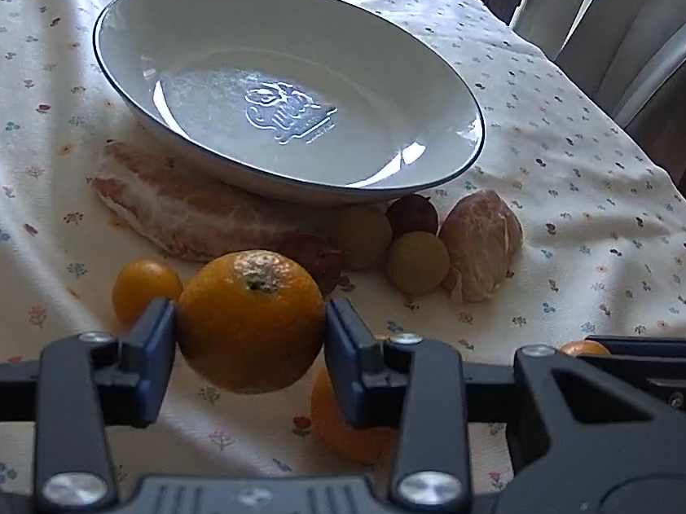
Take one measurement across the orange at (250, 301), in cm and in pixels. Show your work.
Actual size ≈ 3.3 cm
Edge pixels: (250, 251), (250, 393)
Size in pixels = 393 - 251 = 142 px
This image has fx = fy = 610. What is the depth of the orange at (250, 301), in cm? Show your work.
Distance = focal length × actual size / size in pixels = 610 × 3.3 / 142 = 14.2 cm
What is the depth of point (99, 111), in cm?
29.3
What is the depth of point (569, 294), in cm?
26.9
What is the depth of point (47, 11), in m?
0.366
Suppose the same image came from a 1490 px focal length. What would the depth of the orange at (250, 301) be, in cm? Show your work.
Distance = focal length × actual size / size in pixels = 1490 × 3.3 / 142 = 34.6 cm
